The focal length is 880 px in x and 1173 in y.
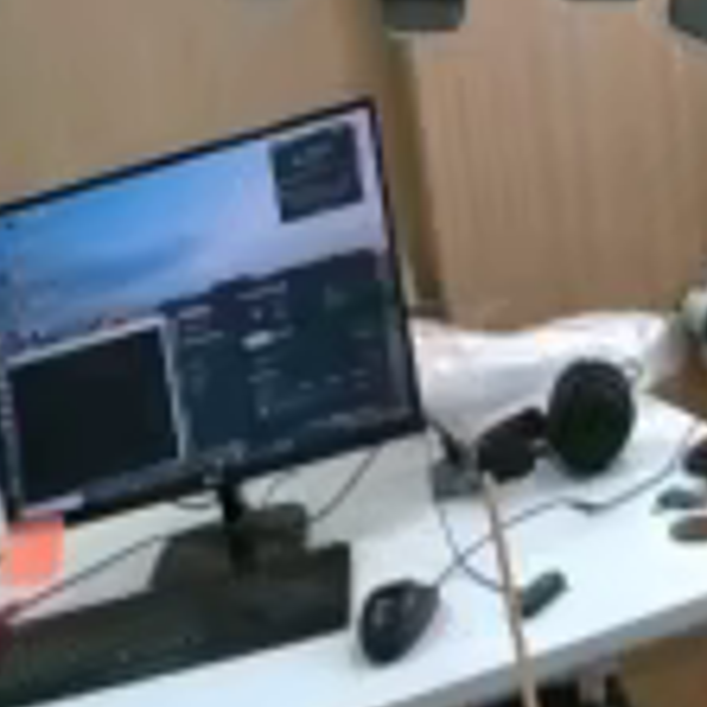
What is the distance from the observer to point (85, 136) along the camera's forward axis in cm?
278.0

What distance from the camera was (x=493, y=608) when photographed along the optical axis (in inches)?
33.89

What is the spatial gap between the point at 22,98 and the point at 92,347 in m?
1.881

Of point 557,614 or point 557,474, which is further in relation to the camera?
point 557,474

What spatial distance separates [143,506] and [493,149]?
182.6cm

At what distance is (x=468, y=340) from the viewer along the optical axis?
3.796 feet

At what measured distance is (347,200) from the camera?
109.4 cm

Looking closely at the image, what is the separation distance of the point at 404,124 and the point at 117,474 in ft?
6.584

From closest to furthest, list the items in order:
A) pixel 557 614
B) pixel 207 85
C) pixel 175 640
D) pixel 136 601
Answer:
1. pixel 557 614
2. pixel 175 640
3. pixel 136 601
4. pixel 207 85

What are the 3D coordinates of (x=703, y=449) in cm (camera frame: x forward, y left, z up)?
(103.4, -41.2, -8.4)

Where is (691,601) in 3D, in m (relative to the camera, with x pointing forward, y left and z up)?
(0.792, -0.303, -0.168)

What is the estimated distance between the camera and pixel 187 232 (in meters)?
1.103

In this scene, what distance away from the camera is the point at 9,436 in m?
1.113

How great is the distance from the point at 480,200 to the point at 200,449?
1744 mm

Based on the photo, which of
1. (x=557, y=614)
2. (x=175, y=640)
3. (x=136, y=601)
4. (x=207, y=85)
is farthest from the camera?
(x=207, y=85)

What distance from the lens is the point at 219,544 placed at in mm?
1137

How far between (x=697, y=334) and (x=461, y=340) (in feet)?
5.662

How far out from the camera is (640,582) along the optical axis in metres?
0.836

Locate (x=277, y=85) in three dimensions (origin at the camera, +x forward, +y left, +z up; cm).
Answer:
(286.4, 25.4, 66.6)

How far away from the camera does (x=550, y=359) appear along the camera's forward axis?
3.903 feet

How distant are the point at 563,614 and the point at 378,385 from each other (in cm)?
35.4

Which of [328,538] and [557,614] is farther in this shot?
[328,538]

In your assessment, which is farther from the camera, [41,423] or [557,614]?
[41,423]
